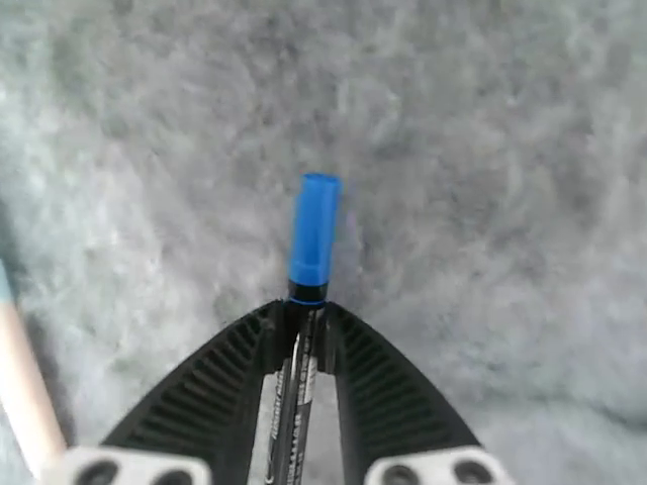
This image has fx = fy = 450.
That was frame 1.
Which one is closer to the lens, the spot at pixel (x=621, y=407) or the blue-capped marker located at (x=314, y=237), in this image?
The blue-capped marker located at (x=314, y=237)
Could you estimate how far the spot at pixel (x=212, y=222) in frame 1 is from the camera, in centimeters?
Approx. 12.9 centimetres
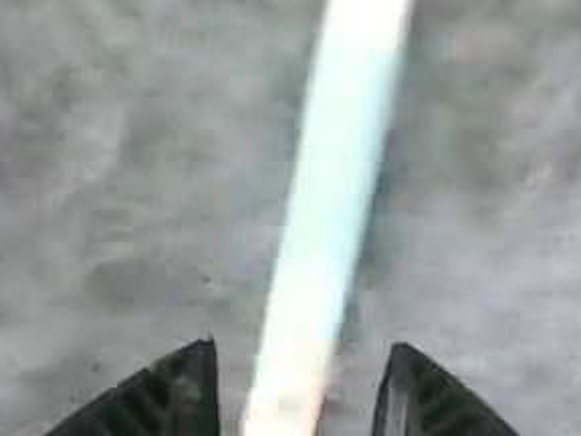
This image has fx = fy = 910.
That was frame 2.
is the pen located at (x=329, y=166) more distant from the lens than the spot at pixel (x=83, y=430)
Yes
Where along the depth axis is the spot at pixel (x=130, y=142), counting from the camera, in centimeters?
Approx. 14.6 centimetres
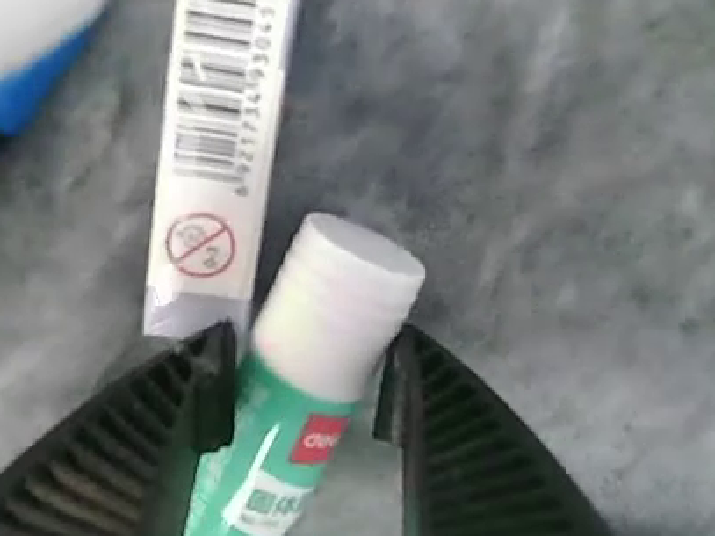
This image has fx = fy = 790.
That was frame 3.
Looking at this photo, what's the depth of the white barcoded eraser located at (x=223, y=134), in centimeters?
Approx. 12.7 centimetres
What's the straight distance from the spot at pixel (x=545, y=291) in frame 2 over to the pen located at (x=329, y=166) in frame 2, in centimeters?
Approx. 4.6 centimetres
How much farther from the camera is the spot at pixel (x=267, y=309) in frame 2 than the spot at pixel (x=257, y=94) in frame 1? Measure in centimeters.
4.5 centimetres
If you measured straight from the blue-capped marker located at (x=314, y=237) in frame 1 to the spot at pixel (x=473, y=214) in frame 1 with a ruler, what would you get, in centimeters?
Approx. 4.3 centimetres
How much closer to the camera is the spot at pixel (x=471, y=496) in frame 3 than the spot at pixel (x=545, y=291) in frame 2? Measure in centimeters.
6.1 centimetres
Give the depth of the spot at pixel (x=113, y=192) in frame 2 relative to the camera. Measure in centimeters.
Approx. 15.0 centimetres
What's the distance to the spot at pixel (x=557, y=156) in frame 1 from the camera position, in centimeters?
Approx. 11.3 centimetres
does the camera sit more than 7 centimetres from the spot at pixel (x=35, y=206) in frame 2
Yes
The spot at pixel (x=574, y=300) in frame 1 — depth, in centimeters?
Approx. 12.7 centimetres
